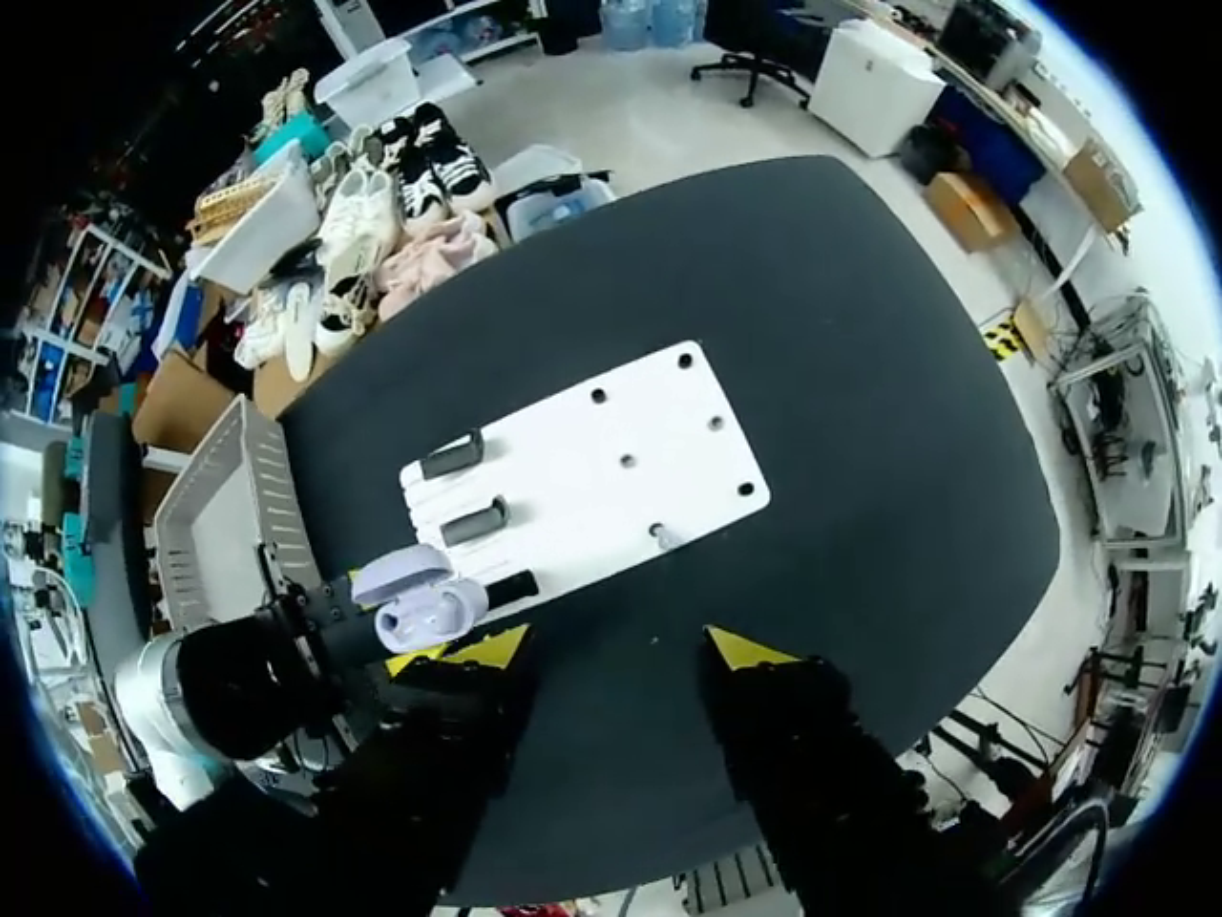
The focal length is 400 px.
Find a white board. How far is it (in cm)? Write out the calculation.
Position in the image: (592, 469)
Endpoints: (543, 402), (619, 571)
Size in pixels = √((619 − 543)² + (571 − 402)²) = 185 px
Actual size ≈ 15.7 cm
Depth = focal length × actual size ÷ size in pixels = 400 × 15.7 ÷ 185 = 33.9 cm
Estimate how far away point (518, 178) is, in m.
1.233
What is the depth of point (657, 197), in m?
0.374
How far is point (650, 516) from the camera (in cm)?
32.4
